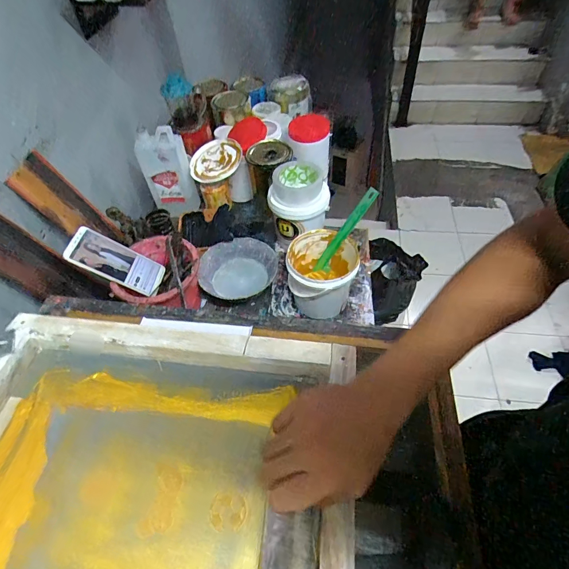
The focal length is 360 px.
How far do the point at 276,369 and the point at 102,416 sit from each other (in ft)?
0.71

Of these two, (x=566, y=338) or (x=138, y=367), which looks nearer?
(x=138, y=367)

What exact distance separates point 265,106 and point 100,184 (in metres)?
0.50

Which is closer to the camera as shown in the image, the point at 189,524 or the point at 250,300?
the point at 189,524

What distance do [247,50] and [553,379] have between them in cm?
153.5

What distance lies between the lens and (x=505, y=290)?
34.1cm

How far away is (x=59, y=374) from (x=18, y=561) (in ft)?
0.65

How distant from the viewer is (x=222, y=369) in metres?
0.47

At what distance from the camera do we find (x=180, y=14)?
106.9cm

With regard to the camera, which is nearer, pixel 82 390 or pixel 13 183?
pixel 82 390

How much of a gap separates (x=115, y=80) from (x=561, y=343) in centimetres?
174.9

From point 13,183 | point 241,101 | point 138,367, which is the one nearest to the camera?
point 138,367

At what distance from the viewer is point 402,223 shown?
6.965 feet

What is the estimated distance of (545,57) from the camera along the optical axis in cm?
207.1

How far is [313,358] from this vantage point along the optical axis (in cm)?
44.0

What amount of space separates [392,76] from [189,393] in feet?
7.91

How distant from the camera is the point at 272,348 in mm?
451

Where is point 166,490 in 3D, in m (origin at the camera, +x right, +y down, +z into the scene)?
(-0.128, 0.223, 0.390)

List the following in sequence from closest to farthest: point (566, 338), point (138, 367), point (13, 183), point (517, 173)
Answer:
point (138, 367)
point (13, 183)
point (566, 338)
point (517, 173)

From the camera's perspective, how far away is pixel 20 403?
1.499 ft

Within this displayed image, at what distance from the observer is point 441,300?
35.8cm

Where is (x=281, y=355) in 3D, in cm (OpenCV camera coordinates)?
(-0.3, 8.8, 44.4)

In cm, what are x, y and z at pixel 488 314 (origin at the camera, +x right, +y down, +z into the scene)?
(19.3, 2.8, 34.1)
